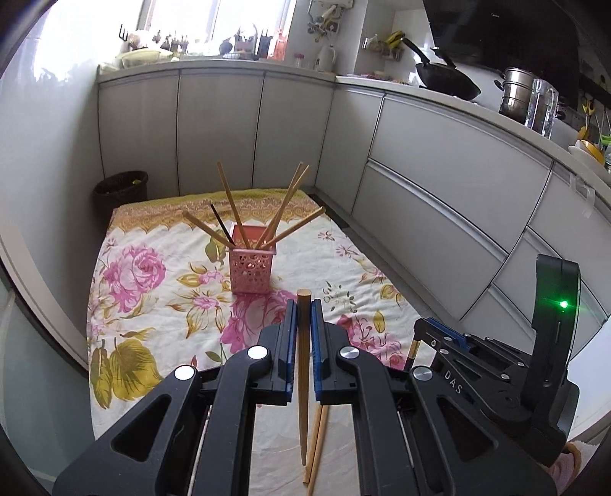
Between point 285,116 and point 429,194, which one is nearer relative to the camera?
point 429,194

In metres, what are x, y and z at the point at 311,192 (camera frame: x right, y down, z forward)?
(0.032, -0.364, 1.457)

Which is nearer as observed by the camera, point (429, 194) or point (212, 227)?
point (212, 227)

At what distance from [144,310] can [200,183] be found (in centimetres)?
91.1

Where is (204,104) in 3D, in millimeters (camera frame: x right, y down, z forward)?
(-455, -652, 836)

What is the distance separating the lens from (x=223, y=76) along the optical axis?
31.10 inches

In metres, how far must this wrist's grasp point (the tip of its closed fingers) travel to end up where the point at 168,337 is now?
0.284

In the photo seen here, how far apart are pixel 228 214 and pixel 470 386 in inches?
23.34

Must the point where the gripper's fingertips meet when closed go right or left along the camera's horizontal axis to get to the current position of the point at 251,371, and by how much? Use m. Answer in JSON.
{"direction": "left", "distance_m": 0.017}

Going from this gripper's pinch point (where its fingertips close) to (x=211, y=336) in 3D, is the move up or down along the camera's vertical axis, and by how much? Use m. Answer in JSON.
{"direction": "down", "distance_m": 0.096}

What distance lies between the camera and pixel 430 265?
0.799 meters

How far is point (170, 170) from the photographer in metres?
0.949

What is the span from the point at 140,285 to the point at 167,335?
0.123m

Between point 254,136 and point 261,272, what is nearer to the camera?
point 261,272

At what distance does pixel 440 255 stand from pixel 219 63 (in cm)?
119.6

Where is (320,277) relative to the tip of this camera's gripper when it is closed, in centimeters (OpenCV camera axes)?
(2.9, 2.1, 33.7)

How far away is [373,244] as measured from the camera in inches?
43.61

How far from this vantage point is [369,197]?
3.381 ft

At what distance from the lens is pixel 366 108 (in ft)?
2.999

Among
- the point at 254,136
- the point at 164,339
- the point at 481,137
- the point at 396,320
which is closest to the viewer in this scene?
the point at 164,339

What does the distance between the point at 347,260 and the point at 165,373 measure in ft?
1.386

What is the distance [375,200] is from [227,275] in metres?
0.781

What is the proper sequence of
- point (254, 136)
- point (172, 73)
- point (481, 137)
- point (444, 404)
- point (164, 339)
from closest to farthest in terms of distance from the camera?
point (444, 404) → point (164, 339) → point (481, 137) → point (172, 73) → point (254, 136)

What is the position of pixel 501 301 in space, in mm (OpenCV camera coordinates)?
(617, 163, 540)

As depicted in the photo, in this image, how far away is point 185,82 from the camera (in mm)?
726

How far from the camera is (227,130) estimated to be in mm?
974

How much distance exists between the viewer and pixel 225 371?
0.062 m
